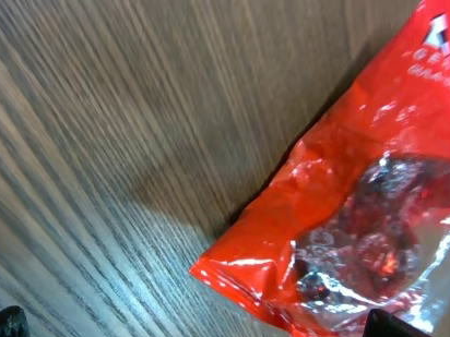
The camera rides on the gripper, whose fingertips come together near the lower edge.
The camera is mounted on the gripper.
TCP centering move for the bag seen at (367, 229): right: 6.3 centimeters, up: 0.6 centimeters
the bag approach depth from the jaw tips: 4.1 centimeters
